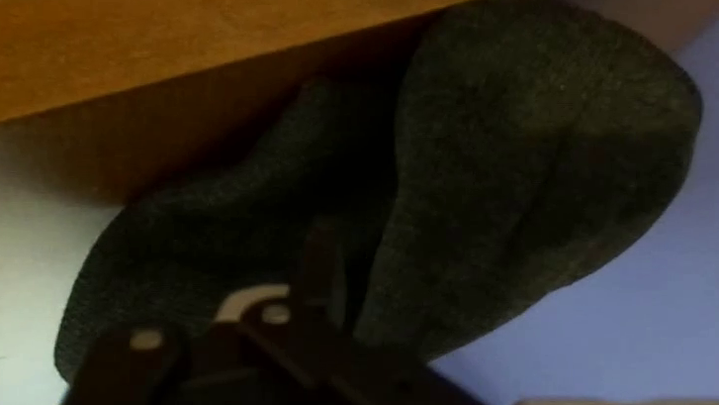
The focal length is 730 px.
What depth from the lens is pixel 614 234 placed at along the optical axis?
22.7cm

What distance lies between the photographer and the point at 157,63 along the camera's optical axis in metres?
0.180

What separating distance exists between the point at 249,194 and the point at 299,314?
11.1cm

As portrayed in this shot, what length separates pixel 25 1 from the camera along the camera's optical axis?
177 millimetres

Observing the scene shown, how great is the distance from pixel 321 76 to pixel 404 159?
3.5 centimetres

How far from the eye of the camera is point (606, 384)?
62.6cm

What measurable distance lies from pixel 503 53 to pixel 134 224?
0.408ft

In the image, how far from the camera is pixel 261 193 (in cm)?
22.4

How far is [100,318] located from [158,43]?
0.092 m

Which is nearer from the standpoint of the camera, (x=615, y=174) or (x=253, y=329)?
(x=253, y=329)

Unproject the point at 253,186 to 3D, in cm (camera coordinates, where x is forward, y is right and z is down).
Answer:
(22.2, -3.2, -0.5)

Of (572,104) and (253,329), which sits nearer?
(253,329)

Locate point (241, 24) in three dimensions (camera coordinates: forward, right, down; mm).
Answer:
(192, -31, -47)

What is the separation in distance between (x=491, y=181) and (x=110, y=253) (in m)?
0.119

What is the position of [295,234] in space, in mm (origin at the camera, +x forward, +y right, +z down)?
(239, -21, 10)

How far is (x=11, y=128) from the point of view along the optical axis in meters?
0.168

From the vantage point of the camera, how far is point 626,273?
1.816ft

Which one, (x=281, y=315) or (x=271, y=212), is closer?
(x=281, y=315)

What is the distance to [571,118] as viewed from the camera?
217 mm

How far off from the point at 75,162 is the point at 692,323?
1.527 ft

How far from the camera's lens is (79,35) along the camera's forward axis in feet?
0.582
